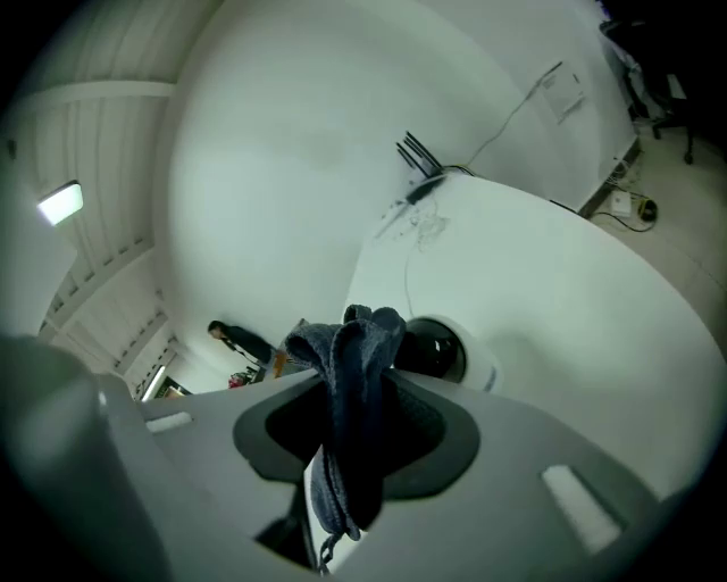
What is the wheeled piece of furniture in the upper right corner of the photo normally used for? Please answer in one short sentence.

It is normally used for sitting, typically at a desk.

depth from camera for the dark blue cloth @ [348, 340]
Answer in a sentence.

The camera is 91 mm from the dark blue cloth @ [348, 340].

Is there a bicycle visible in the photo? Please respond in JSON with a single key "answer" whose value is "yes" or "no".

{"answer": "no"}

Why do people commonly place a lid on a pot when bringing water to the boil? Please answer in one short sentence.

A lid traps heat, so the water boils more quickly.

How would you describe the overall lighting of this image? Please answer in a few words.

Rather dim, with a greenish tint.

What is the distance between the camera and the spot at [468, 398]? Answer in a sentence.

It's 61 mm away.

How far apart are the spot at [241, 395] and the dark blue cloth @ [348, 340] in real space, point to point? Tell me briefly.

Just about 59 mm.

